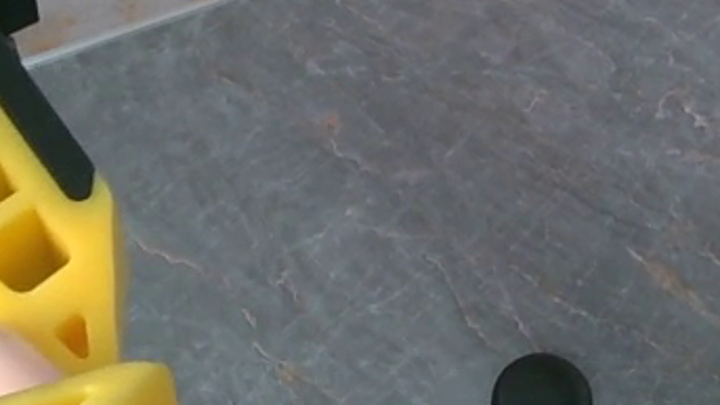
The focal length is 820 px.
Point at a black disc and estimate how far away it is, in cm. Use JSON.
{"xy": [542, 393], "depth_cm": 39.4}
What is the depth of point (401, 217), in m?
0.498
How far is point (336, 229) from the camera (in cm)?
49.4
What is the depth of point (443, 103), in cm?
56.8
